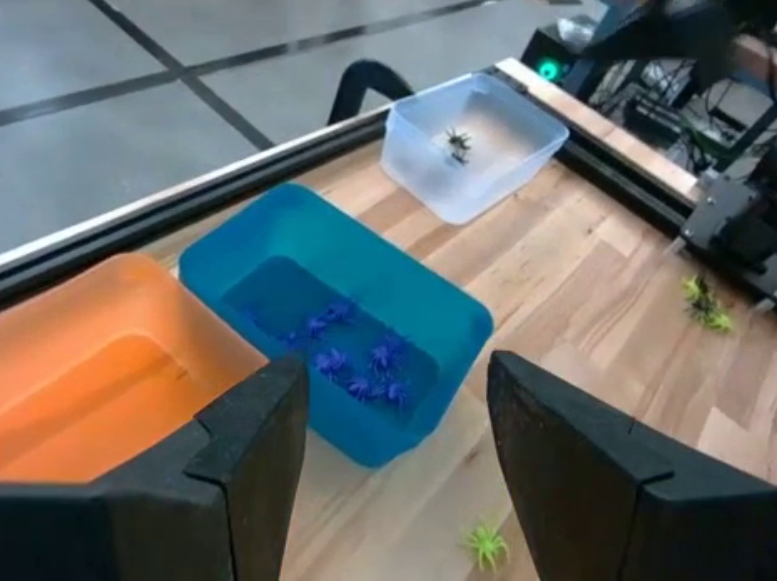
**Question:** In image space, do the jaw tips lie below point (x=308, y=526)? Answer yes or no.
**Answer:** No.

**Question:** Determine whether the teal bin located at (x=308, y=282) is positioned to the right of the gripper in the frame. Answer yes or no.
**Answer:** No.

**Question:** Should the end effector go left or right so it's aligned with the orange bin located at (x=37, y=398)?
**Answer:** left

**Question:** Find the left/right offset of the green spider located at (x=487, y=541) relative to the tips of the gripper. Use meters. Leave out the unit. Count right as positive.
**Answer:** +0.072

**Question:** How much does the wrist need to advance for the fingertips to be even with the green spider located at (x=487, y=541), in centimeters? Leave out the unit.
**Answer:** 16.6

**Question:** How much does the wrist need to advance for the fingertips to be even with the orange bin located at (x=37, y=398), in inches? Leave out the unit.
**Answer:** 7.0

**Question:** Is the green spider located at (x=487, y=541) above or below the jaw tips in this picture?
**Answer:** Below.

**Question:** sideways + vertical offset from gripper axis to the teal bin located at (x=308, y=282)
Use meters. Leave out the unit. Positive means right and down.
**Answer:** -0.048, +0.090

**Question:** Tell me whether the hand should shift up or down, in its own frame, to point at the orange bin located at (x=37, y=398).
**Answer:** down

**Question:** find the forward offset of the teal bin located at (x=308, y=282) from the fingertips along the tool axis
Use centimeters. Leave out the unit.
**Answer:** 30.8

